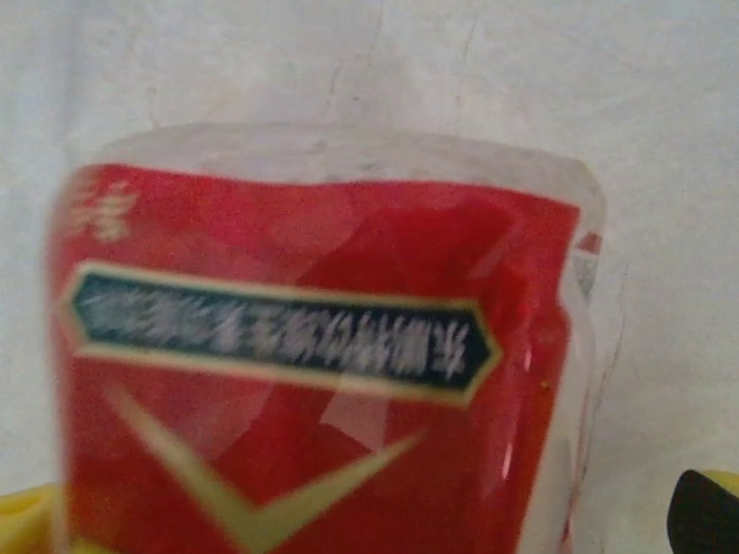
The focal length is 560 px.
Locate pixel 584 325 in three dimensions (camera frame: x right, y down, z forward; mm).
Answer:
(42, 9, 106)

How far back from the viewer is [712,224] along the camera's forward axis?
102 mm

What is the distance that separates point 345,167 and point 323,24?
1.12 inches

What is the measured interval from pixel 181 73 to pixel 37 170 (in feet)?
0.13

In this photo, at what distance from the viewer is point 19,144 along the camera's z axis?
0.12 metres

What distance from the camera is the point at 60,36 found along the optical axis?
121mm

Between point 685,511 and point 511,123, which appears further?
point 511,123

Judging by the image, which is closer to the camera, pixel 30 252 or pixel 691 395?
pixel 691 395

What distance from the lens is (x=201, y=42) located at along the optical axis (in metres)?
0.12

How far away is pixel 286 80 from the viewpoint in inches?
4.48

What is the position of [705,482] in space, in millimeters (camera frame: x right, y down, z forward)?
(51, 31, 82)

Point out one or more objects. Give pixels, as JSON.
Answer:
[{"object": "red-label bottle", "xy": [319, 376]}]

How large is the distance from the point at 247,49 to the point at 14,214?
0.208 feet

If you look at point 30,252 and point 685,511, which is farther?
point 30,252

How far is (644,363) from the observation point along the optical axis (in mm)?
105

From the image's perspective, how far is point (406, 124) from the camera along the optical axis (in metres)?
0.11

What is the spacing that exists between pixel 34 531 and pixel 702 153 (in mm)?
123

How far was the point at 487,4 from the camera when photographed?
0.351 feet
